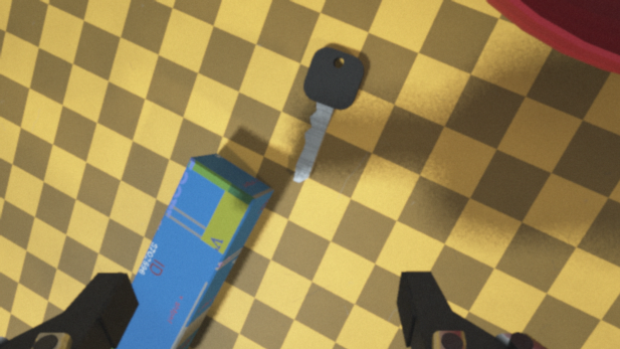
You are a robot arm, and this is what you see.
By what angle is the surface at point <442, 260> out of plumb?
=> 90 deg
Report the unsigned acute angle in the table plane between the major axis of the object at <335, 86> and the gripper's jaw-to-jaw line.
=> 69 deg
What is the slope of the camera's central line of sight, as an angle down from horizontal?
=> 73 deg
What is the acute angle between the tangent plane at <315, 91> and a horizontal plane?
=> 0 deg
